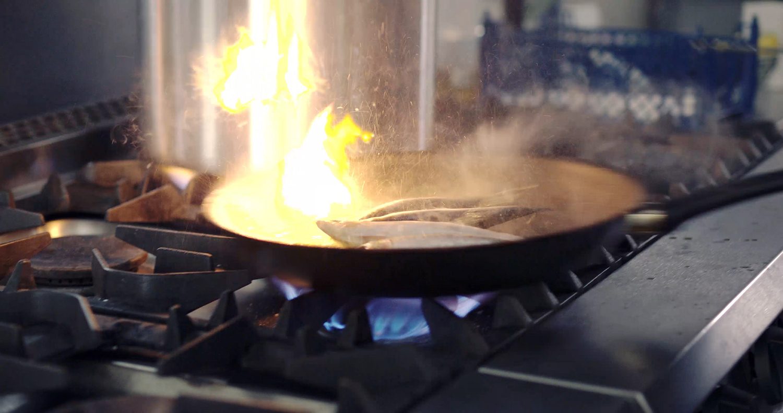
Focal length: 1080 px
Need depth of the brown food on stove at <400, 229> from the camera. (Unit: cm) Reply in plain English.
Roughly 61.7 cm from the viewpoint.
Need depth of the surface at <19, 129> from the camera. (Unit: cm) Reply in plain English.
Roughly 82.1 cm from the viewpoint.
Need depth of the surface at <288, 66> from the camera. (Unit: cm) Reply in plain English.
Roughly 79.4 cm from the viewpoint.
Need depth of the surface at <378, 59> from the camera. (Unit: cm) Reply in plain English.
Roughly 85.9 cm from the viewpoint.
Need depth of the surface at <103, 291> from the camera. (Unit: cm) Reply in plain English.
Roughly 59.6 cm from the viewpoint.
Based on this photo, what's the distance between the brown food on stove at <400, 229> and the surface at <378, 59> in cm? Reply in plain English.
Looks like 27.5 cm.
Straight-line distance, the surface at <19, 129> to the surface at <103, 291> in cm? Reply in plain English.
Straight line: 27.9 cm.
